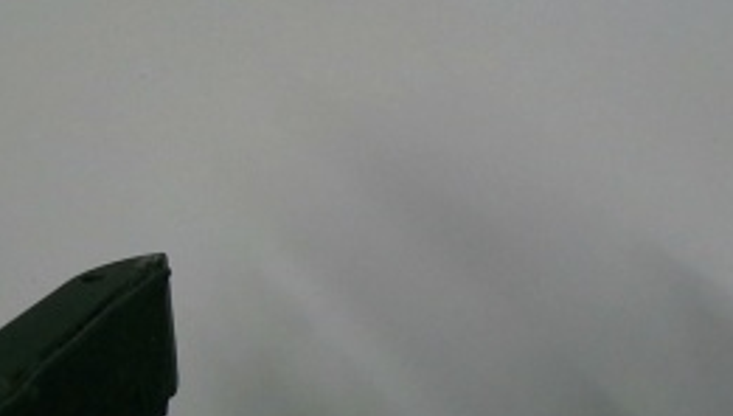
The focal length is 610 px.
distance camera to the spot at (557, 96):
163 mm.
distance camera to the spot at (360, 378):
124 mm.
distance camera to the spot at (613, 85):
163 mm.
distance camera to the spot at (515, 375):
120 mm.
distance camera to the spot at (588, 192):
144 mm.
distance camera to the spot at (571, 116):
158 mm.
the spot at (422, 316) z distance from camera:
130 mm.
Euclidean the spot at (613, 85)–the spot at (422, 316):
86 mm.
